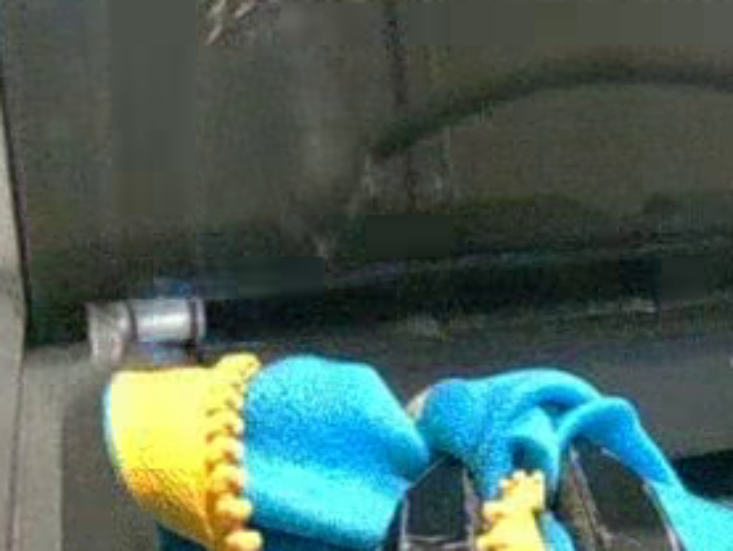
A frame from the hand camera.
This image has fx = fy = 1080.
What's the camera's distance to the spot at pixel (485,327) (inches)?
about 18.1 inches
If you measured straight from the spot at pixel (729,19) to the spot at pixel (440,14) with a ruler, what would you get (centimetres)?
about 13.1 centimetres
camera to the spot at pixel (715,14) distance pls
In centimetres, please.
about 47.0 centimetres
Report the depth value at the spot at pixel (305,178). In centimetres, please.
about 45.1 centimetres
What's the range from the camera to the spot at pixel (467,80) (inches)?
about 18.0 inches
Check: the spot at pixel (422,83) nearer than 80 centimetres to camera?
yes
